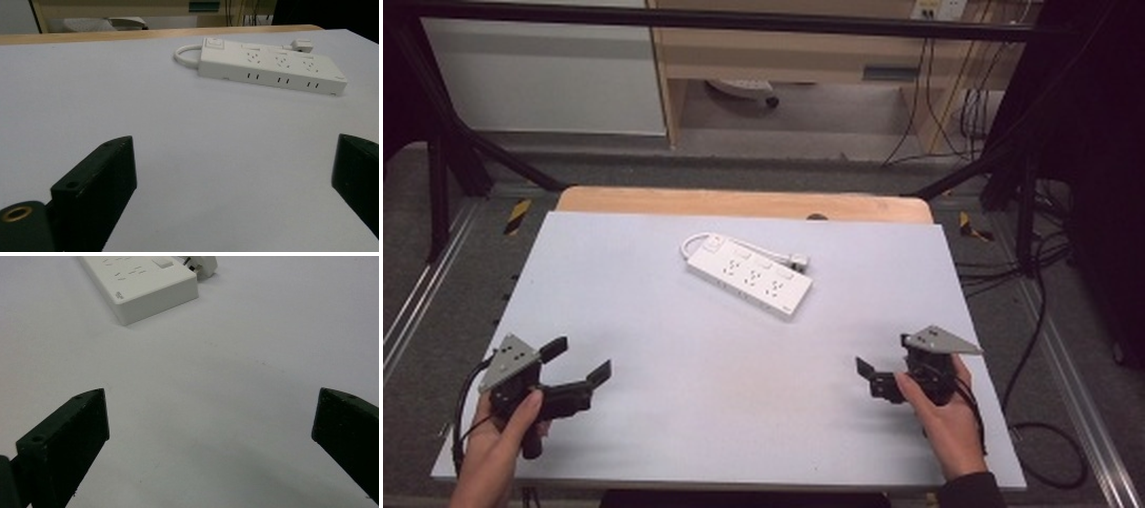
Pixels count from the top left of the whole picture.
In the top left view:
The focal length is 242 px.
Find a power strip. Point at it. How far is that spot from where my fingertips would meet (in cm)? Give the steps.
Where the fingertips would meet: pixel (228, 149), depth ≈ 11.4 cm
Power strip: pixel (272, 69), depth ≈ 33.4 cm
Ahead = object depth - fingertip depth = 33.4 - 11.4 = 22.0 cm
Right of the fingertips ≈ 8.0 cm
Down from the fingertips ≈ -9.6 cm
Straight-line distance = sqrt(ahead^2 + right^2 + down^2) = sqrt(22.0^2 + 8.0^2 + (-9.6)^2) = 25.3 cm
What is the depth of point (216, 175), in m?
0.21
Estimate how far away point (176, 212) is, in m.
0.18
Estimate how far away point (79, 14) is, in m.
1.28
